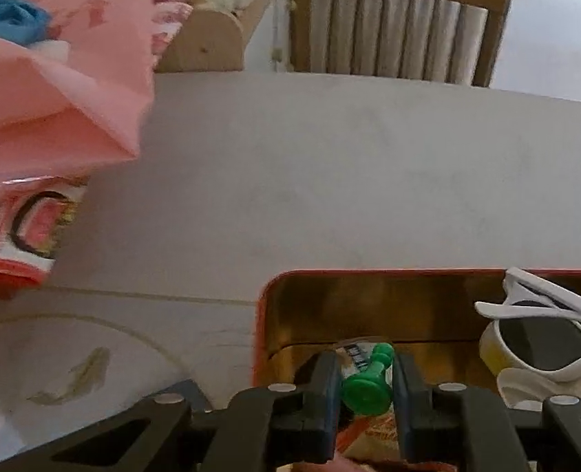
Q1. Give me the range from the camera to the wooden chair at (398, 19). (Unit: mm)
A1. 1006 mm

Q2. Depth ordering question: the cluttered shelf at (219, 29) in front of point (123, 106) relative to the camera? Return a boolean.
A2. false

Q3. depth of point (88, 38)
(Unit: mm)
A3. 285 mm

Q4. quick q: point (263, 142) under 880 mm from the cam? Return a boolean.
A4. true

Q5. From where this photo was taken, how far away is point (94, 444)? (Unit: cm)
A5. 8.0 cm

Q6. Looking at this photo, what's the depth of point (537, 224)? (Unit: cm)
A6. 34.1 cm

